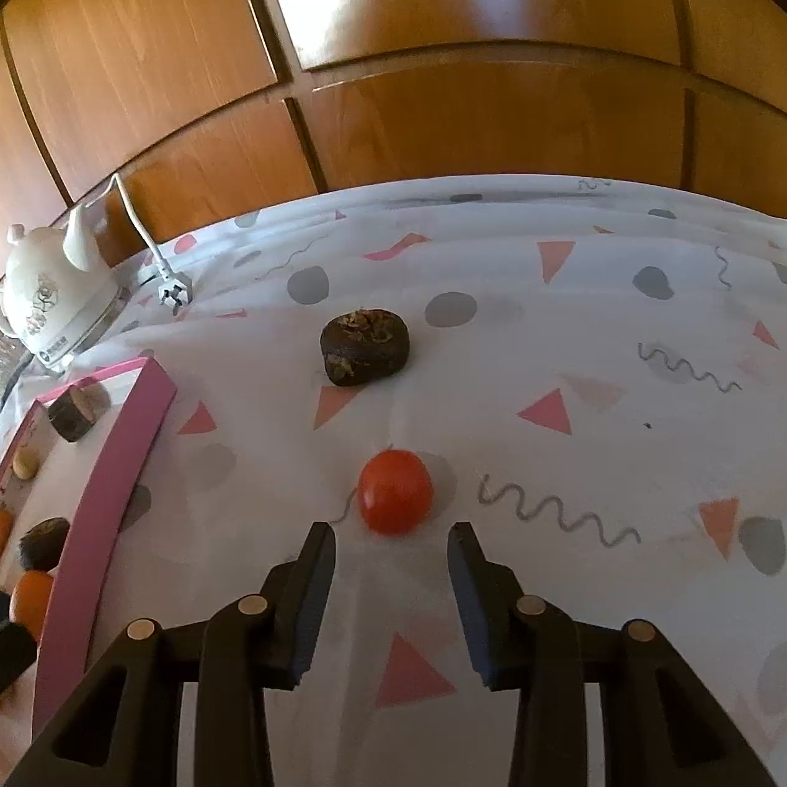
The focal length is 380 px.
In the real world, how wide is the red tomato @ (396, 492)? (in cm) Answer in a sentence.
In reality, the red tomato @ (396, 492) is 2.7 cm wide.
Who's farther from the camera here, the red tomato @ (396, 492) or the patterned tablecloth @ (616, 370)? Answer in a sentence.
Measured from the camera, the farther of the red tomato @ (396, 492) and the patterned tablecloth @ (616, 370) is the patterned tablecloth.
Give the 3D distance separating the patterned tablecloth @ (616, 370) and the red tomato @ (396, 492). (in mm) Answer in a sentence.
Measured point to point, the patterned tablecloth @ (616, 370) and the red tomato @ (396, 492) are 126 mm apart.
